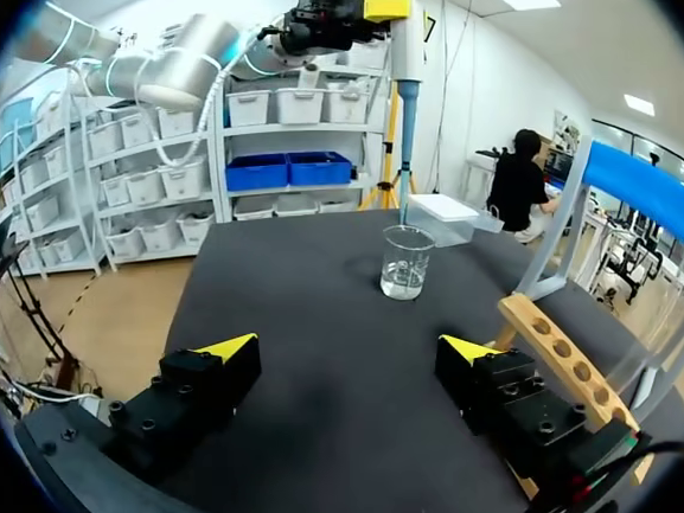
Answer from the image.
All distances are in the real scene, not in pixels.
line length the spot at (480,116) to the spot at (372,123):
1.43 meters
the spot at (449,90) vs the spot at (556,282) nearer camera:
the spot at (556,282)
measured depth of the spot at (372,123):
1.93 meters
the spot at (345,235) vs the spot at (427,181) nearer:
the spot at (345,235)
